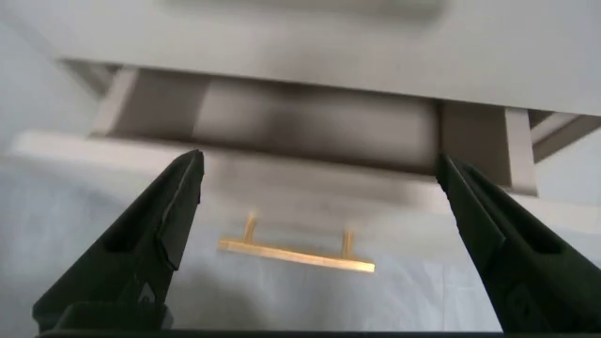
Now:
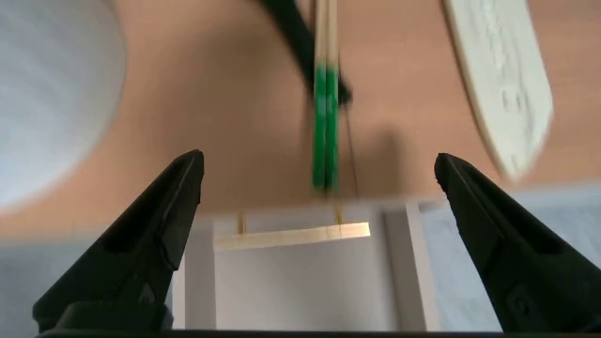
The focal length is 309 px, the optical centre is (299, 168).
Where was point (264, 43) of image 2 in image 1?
out of view
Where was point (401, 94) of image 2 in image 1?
out of view
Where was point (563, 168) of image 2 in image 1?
out of view
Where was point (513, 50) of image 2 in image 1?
out of view
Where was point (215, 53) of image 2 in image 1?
out of view
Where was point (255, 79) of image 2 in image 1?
out of view
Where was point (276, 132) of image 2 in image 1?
out of view
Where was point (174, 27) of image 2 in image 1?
out of view
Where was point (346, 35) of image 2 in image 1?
out of view
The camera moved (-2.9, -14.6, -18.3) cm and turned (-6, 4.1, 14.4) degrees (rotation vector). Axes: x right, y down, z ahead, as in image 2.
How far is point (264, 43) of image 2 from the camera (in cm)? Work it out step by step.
In image 1: out of view, so can't triangulate
Depth by eye: about 19.2 cm
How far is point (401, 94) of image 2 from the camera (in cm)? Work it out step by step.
In image 1: out of view, so can't triangulate
Depth by eye: about 17.8 cm
